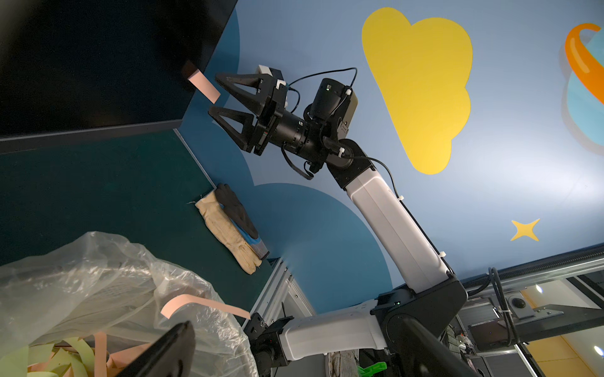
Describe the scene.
A white and black robot arm with a black gripper reaches across a dark table beside a blue wall with cartoon decorations. A clear plastic bag holding pink and pale green paper strips is at the lower left, and a pair of gloves lies near the wall. Another pink strip sticks up near the bag, and one is by the gripper's fingers.
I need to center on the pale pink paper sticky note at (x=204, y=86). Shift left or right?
left
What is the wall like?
Blue, with cartoon sky decorations
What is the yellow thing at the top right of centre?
It is a yellow cloud-shaped decoration on the blue wall.
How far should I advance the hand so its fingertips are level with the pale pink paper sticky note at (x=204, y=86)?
11.1 inches
